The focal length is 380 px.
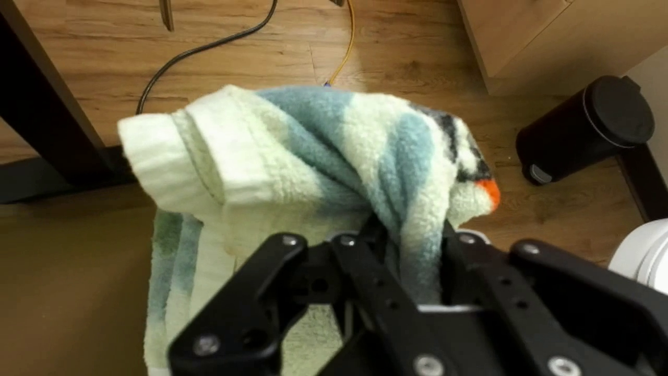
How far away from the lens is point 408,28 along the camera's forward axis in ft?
4.161

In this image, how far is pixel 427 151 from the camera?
0.464ft

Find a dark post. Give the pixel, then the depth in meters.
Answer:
[47, 99], 0.506 meters

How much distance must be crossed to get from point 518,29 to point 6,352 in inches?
47.96

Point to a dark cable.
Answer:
(208, 46)

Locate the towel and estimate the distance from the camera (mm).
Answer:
(313, 146), 155 mm

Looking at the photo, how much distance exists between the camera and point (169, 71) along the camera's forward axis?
0.966 m

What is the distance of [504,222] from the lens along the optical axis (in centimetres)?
112.0

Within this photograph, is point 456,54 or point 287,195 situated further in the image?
point 456,54

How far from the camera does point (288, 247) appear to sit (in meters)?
0.124

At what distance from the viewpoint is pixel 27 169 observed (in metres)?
0.740

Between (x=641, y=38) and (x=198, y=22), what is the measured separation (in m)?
1.281

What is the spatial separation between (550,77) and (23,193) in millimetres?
1434

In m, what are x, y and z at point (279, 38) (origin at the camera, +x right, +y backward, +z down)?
(-0.163, -1.103, -0.431)

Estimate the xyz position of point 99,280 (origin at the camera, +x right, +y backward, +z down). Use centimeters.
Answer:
(-23.4, -37.9, 9.1)

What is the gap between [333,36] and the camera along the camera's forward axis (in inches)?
45.80

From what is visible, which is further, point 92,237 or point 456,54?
point 456,54

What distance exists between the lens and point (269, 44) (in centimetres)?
108.5

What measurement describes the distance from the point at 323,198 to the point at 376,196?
0.022 metres

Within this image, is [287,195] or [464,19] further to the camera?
[464,19]

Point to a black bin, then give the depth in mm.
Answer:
(584,128), 1026 mm
